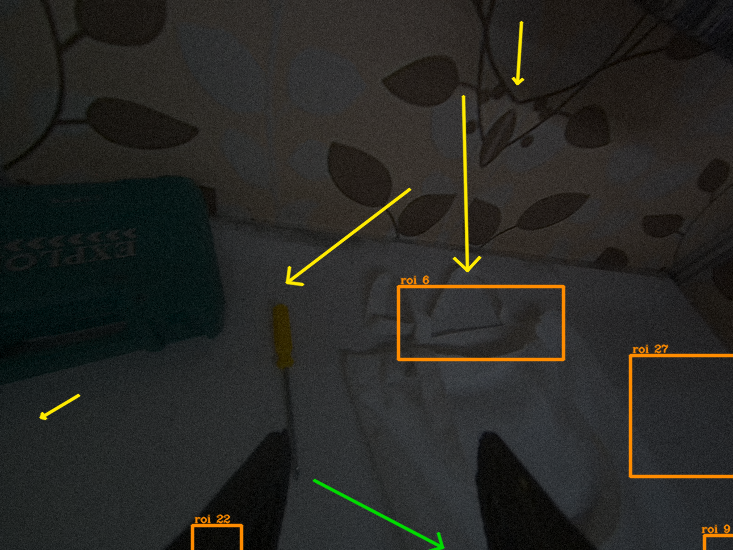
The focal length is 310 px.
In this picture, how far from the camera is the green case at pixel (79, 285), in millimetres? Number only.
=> 277
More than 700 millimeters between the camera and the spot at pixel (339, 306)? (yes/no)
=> no
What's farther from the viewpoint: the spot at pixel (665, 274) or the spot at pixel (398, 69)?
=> spot at pixel (665, 274)
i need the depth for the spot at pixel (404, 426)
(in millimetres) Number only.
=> 318
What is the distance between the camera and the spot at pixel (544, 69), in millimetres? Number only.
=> 337
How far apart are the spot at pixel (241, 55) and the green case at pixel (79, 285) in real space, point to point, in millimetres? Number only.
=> 248
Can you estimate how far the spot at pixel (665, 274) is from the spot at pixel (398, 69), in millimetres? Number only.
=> 737
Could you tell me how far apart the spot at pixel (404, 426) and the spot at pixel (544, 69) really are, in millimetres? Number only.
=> 402
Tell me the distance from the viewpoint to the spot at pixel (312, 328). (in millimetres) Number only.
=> 363
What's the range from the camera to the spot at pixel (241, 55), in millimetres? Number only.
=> 313
